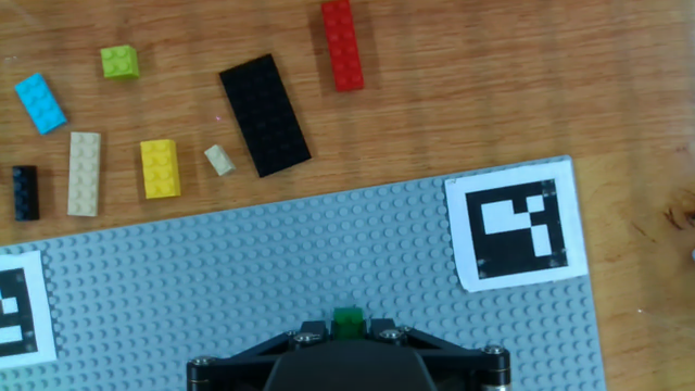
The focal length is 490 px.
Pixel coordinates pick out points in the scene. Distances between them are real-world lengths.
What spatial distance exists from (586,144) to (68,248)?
304 millimetres

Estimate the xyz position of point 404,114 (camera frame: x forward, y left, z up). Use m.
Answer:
(0.281, -0.030, 0.050)

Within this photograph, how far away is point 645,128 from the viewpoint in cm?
27.7

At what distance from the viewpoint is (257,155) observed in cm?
27.9

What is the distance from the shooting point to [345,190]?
0.926ft

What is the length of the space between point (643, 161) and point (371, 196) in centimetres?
15.4

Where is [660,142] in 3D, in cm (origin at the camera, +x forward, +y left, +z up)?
(27.7, -17.4, 3.4)

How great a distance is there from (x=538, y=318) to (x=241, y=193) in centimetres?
18.4

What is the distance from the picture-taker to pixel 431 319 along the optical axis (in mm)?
281

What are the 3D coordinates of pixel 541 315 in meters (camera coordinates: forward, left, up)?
(0.279, -0.107, -0.064)

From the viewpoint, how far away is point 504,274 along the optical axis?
0.28 metres

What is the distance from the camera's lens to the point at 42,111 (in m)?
0.28

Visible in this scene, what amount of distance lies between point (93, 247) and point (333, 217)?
0.463ft

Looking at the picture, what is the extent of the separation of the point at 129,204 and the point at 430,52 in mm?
195

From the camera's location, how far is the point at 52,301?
287mm

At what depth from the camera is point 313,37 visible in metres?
0.28

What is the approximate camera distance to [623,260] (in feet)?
0.92

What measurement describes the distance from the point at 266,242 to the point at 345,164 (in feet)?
0.21
